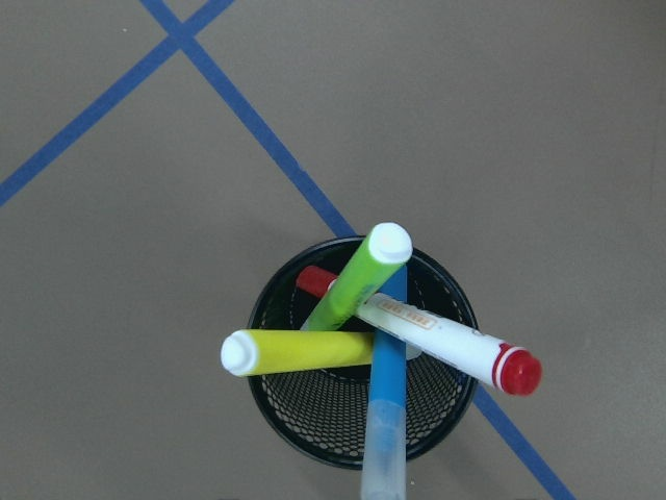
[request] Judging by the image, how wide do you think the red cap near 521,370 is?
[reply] 0.5 in
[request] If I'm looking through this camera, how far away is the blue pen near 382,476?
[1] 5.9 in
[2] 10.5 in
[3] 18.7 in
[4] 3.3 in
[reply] 1
